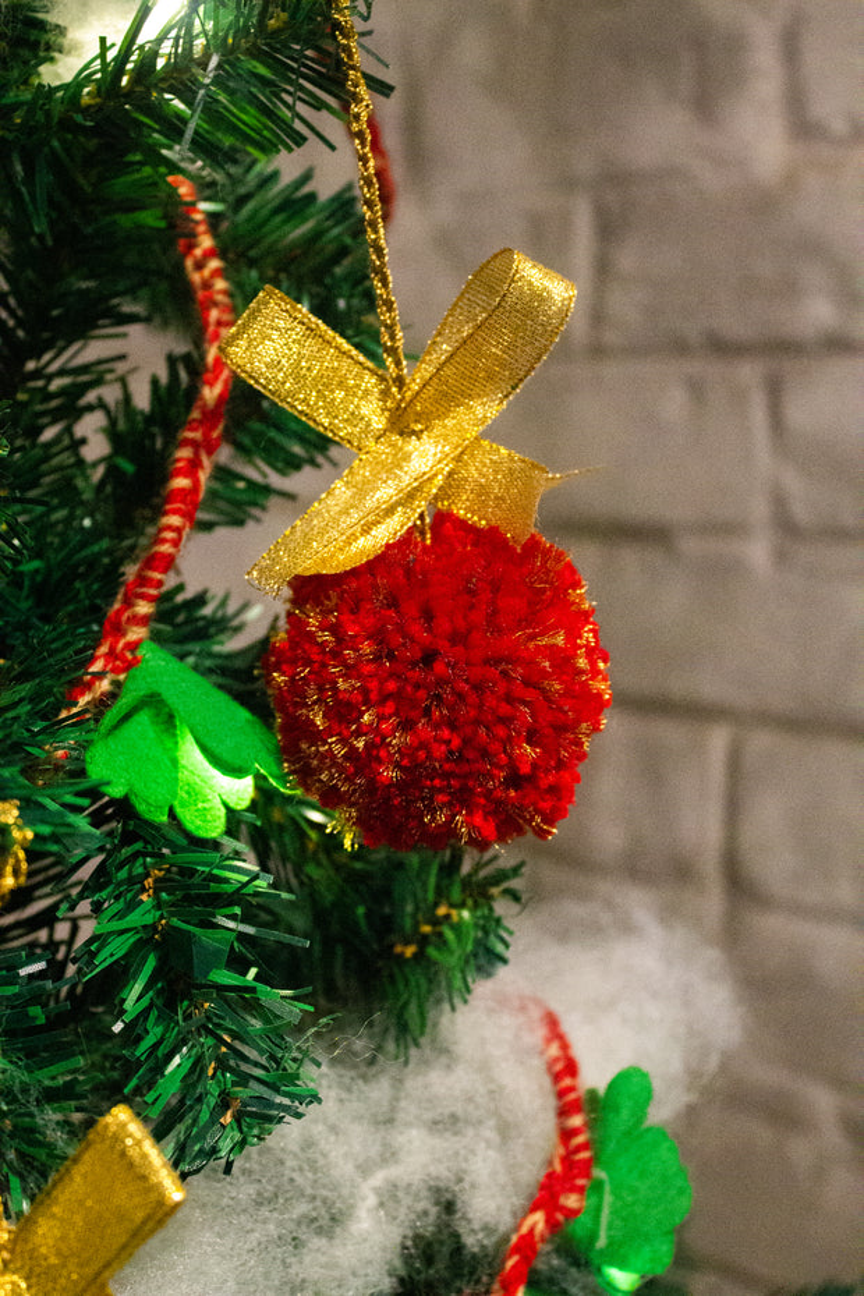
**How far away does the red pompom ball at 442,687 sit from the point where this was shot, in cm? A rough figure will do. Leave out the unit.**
22

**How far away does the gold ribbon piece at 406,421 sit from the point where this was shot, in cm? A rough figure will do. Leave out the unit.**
24

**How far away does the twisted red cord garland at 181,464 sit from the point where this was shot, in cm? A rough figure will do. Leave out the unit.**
25

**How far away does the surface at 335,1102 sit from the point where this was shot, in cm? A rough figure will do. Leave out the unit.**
27

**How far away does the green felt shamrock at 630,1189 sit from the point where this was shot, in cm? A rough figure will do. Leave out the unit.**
29

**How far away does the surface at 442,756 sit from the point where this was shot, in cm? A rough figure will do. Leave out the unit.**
21

